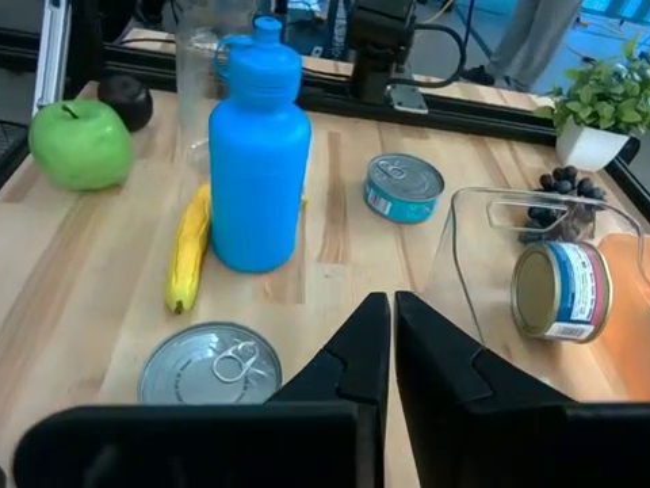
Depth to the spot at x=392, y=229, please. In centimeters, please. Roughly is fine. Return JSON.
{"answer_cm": 45}

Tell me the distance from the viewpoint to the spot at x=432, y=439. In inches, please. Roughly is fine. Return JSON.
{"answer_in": 3}

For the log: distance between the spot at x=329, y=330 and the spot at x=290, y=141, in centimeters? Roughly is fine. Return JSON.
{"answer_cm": 15}

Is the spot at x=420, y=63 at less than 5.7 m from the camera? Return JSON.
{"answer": true}

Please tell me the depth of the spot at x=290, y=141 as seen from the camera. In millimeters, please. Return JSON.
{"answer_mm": 304}

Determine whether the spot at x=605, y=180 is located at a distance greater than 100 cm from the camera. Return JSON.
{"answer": false}

